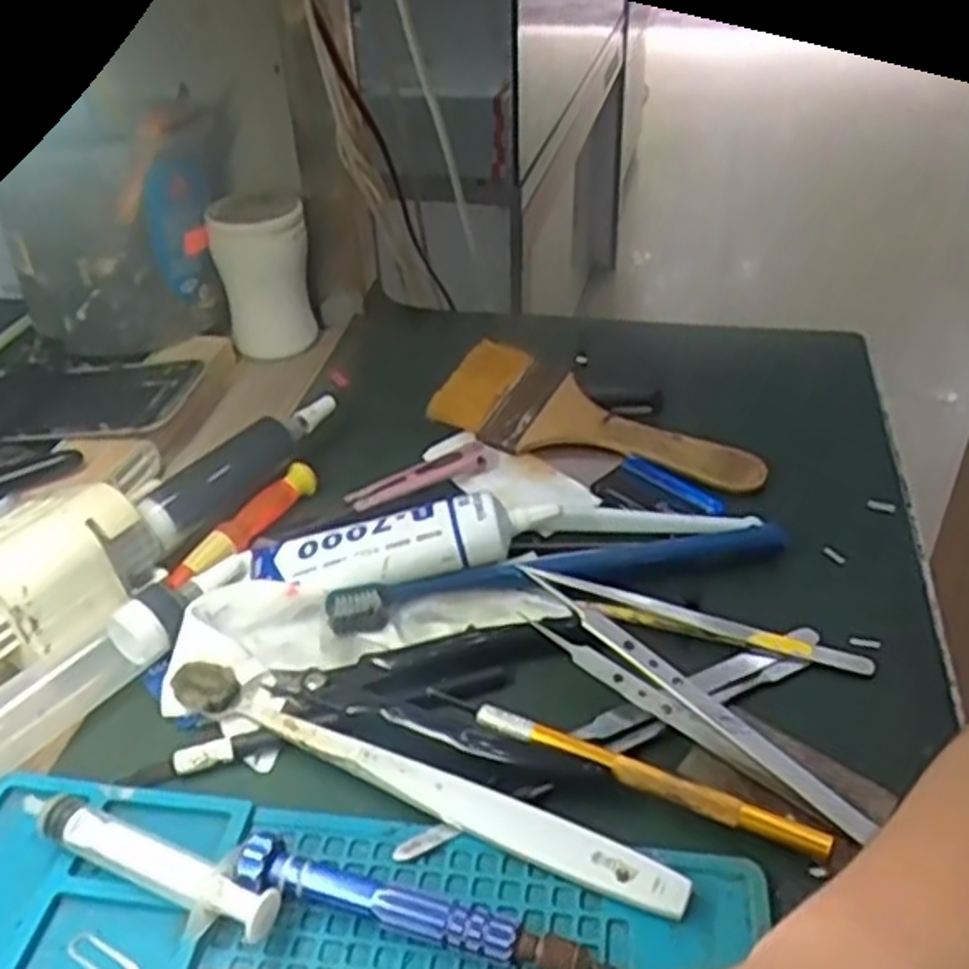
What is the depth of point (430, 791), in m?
0.291
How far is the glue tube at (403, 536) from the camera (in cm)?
37.8
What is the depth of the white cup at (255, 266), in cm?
54.2
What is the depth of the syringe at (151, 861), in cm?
28.0
